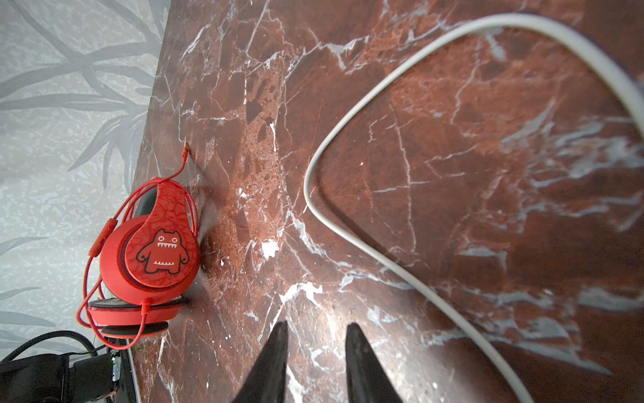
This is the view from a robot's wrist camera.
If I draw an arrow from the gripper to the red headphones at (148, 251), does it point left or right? left
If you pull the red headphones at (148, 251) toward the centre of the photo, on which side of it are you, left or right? right
